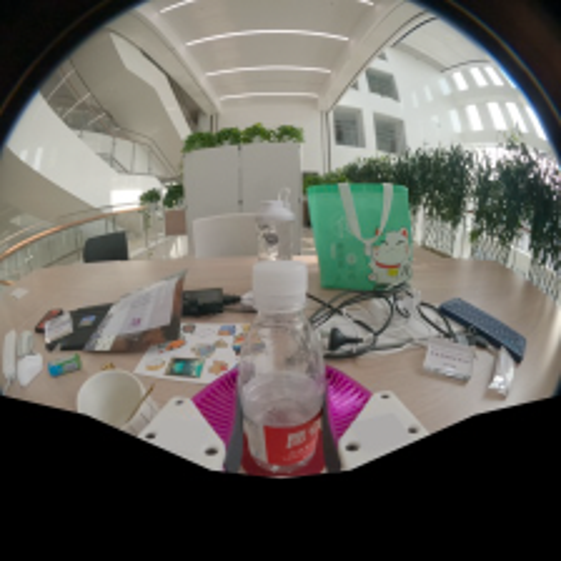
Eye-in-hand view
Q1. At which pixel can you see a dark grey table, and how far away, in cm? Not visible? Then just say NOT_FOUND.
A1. NOT_FOUND

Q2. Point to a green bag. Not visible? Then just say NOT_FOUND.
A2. (364, 231)

